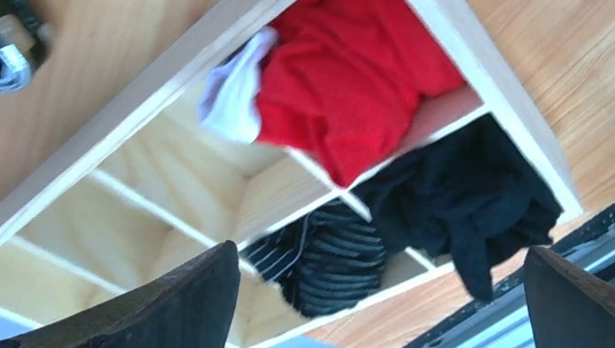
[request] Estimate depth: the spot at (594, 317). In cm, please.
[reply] Estimated at 9.1 cm.
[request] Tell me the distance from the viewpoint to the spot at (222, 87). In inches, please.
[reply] Roughly 7.1 in from the viewpoint.
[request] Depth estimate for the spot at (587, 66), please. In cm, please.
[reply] I'd estimate 21.8 cm.
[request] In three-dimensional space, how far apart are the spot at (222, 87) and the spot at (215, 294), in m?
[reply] Around 0.078 m.
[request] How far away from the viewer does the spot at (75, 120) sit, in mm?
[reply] Looks like 280 mm.
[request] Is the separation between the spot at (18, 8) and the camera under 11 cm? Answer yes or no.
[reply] no
